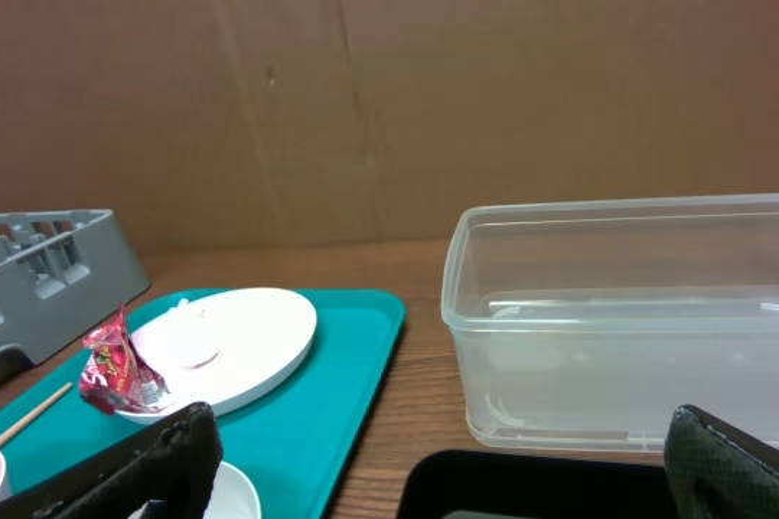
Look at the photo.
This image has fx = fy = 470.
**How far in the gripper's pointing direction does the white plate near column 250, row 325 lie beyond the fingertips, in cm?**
32.5 cm along the approach axis.

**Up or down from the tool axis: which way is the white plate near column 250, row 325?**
Move the gripper down.

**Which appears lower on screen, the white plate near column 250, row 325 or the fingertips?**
In the image, the fingertips appear lower than the white plate near column 250, row 325.

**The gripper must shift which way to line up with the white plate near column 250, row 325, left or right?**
Hmm, left.

